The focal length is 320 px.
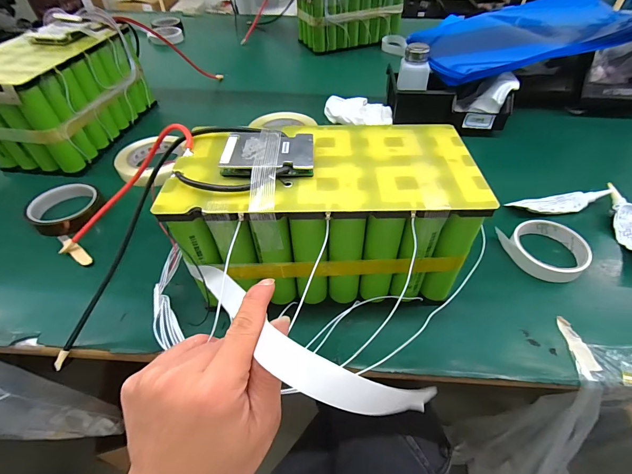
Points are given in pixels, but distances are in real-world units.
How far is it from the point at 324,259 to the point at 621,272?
1.269 feet

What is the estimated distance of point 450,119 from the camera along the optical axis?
22.82 inches

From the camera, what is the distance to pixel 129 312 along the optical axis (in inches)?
14.55

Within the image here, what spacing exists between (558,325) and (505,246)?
4.29 inches

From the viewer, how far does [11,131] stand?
0.506 metres

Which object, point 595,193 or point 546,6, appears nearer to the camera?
point 595,193

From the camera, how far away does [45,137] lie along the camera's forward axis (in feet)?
1.685

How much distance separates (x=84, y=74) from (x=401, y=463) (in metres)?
0.719

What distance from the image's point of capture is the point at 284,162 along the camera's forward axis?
0.929 ft

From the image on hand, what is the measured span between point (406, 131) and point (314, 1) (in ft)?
2.198

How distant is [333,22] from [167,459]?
971mm

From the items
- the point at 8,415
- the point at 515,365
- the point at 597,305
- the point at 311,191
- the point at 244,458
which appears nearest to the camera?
the point at 244,458

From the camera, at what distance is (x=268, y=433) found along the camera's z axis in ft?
0.604

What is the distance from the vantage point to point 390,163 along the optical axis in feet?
0.988

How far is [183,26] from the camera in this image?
42.55 inches

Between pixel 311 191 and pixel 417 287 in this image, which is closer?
pixel 311 191

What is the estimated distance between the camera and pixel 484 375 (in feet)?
0.971

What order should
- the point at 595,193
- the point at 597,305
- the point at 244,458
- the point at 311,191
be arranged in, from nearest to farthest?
the point at 244,458 → the point at 311,191 → the point at 597,305 → the point at 595,193

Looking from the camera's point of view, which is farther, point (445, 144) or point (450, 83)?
point (450, 83)

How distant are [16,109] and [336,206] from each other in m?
0.502

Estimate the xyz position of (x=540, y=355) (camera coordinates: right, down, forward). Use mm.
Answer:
(226, 119, 310)

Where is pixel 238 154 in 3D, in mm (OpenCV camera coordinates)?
(-68, -73, 295)

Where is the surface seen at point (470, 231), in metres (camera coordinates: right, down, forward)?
(0.138, -0.005, 0.281)
